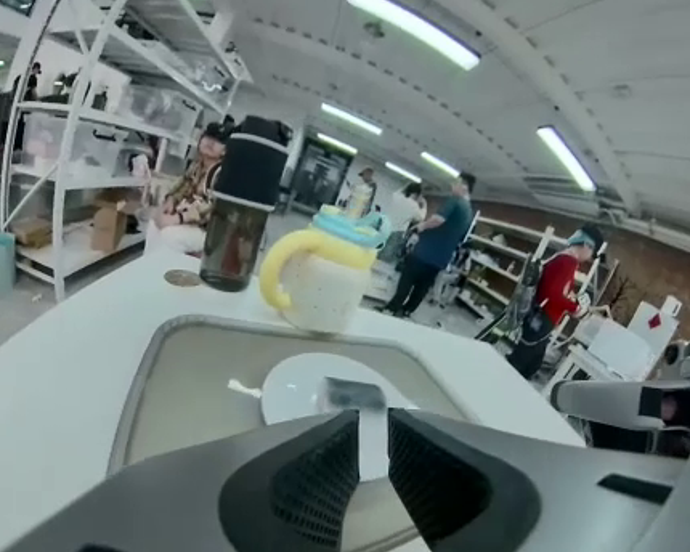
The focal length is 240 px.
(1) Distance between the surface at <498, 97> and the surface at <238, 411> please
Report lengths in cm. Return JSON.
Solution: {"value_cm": 355.3}
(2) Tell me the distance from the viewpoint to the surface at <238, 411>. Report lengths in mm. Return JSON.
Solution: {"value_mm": 183}
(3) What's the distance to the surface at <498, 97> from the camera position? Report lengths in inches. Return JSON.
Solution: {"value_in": 86.2}
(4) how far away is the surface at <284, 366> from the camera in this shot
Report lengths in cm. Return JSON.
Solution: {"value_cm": 24.2}
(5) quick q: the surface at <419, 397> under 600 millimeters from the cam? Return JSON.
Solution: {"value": true}
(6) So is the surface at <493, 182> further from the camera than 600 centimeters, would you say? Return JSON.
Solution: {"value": false}
